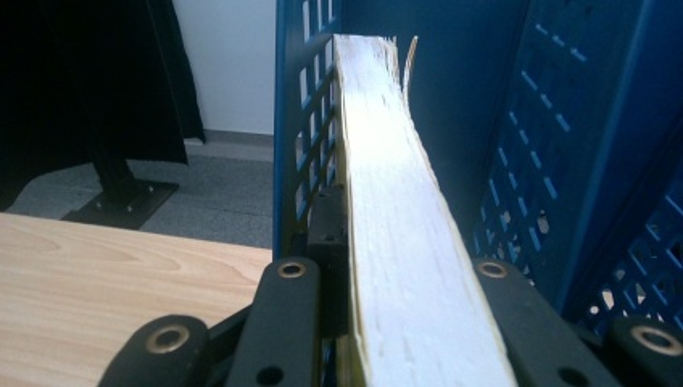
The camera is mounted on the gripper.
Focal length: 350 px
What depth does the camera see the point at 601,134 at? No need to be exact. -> 8 cm
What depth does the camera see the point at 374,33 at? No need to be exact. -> 17 cm
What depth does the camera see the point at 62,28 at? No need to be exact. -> 111 cm
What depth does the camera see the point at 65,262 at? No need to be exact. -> 36 cm
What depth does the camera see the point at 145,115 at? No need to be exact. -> 133 cm
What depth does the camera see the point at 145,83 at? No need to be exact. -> 125 cm
